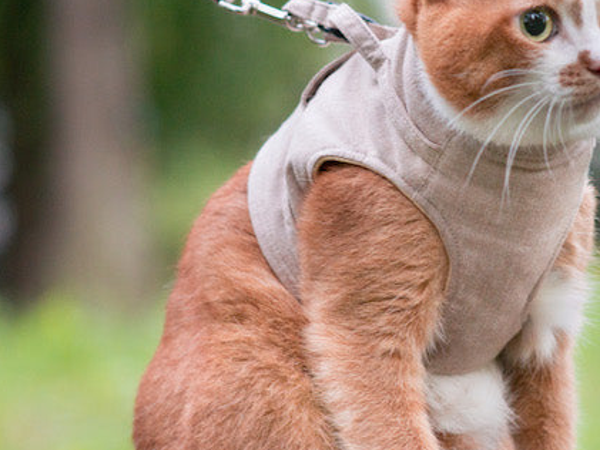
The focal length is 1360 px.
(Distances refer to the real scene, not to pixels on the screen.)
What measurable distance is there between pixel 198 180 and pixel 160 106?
9.86 feet

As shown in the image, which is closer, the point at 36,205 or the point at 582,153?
the point at 582,153

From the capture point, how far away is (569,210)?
1.92 m

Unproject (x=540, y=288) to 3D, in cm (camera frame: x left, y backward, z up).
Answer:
(-35, -197, -9)

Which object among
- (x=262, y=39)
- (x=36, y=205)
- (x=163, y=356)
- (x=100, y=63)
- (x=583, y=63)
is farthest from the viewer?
(x=262, y=39)

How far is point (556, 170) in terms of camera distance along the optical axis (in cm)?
187

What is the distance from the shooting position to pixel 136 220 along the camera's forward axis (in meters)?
8.17

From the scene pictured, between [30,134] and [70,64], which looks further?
[30,134]

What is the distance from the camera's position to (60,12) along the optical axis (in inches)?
325

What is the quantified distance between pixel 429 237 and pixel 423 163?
10cm

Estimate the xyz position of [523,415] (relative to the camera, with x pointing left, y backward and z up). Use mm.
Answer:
(-343, -2085, -292)

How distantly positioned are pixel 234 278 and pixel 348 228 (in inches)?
9.7

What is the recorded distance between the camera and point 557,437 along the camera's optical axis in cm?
208

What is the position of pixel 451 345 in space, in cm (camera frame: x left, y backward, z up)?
(-22, -198, -18)

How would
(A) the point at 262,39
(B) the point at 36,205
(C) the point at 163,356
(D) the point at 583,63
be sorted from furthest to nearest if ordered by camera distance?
(A) the point at 262,39
(B) the point at 36,205
(C) the point at 163,356
(D) the point at 583,63

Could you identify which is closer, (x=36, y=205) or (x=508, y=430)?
(x=508, y=430)

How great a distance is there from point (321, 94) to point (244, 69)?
1153 centimetres

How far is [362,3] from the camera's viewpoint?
1209 cm

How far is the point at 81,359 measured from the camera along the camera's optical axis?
20.6 feet

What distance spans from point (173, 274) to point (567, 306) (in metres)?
0.73

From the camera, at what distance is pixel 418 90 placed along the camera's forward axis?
74.9 inches

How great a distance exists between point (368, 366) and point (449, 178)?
0.28 m

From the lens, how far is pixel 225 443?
6.44ft
